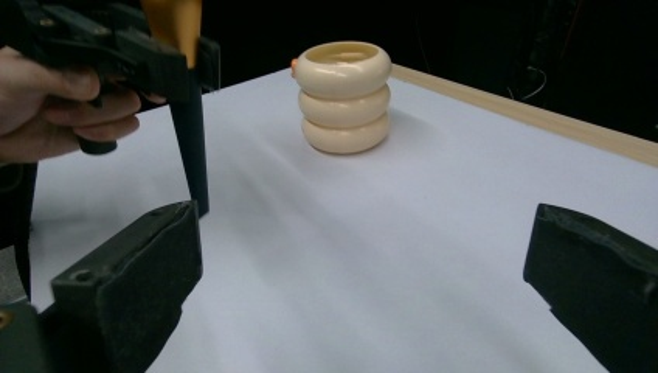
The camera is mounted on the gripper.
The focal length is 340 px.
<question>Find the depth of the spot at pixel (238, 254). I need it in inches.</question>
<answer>10.9 inches or so.</answer>
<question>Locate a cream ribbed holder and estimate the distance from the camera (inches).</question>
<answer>(345, 97), 13.1 inches</answer>
